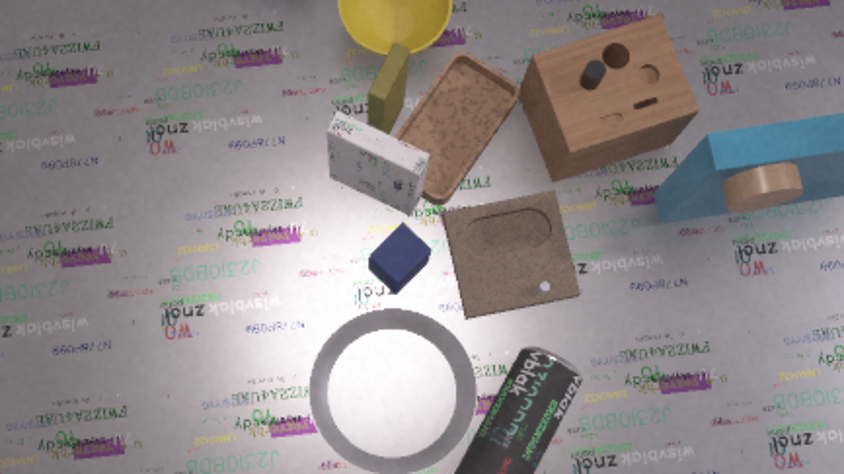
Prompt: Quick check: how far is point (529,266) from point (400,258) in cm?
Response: about 11.2cm

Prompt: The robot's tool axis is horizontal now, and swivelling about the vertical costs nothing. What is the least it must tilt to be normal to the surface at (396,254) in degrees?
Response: about 90 degrees

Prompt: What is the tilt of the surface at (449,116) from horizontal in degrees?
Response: about 0 degrees

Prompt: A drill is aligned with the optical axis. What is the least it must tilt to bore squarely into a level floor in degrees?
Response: about 16 degrees

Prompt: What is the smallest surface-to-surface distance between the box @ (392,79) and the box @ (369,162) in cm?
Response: about 2.2cm

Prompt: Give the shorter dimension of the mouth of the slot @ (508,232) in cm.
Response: about 3.4cm

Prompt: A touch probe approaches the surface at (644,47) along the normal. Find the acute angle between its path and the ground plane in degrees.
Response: about 90 degrees

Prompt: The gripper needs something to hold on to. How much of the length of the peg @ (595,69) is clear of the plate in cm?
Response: about 2.1cm

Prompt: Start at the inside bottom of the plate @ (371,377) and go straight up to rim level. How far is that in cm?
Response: about 1.7cm

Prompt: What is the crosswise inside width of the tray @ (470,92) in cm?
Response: about 5.8cm

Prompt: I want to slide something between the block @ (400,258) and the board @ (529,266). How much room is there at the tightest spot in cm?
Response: about 2.0cm

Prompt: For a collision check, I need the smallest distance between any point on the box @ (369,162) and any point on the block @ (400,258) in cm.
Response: about 2.0cm

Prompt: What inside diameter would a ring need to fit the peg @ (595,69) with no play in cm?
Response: about 1.6cm

